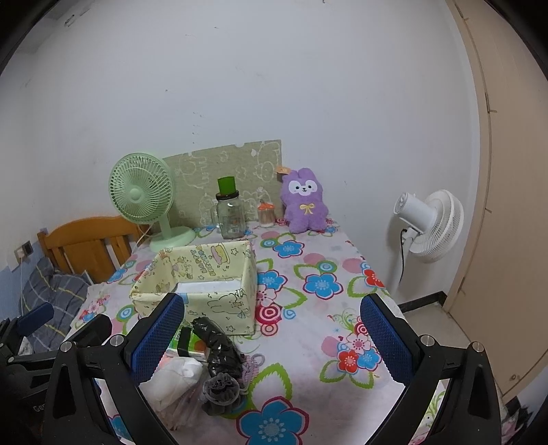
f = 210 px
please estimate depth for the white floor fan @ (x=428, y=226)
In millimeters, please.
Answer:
Approx. 605 mm
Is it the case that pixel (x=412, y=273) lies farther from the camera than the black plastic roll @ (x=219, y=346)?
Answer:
Yes
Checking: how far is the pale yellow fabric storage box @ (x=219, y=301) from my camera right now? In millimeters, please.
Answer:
Approx. 275 mm
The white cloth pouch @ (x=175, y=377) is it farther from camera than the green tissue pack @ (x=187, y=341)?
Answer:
No
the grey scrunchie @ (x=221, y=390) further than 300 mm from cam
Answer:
No
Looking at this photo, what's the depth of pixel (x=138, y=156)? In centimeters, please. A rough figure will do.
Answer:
Approx. 45 cm
